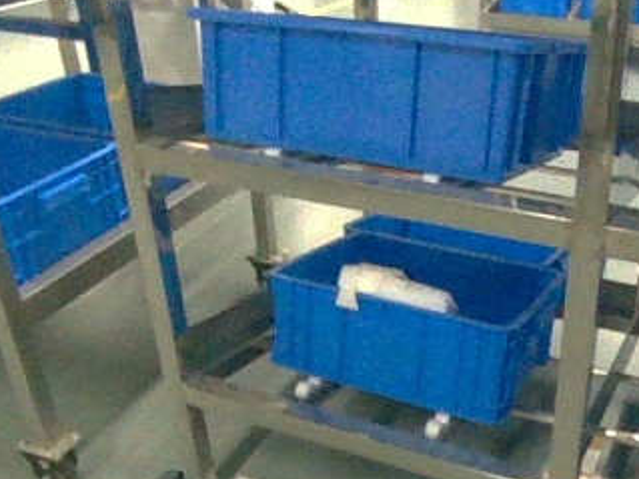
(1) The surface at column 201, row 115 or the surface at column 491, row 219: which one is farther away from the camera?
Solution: The surface at column 201, row 115.
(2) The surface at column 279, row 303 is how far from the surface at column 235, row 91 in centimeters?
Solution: 36.7 cm.
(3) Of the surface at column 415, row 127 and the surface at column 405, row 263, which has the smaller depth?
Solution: The surface at column 415, row 127.
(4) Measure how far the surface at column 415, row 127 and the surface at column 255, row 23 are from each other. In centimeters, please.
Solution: 25.4 cm.
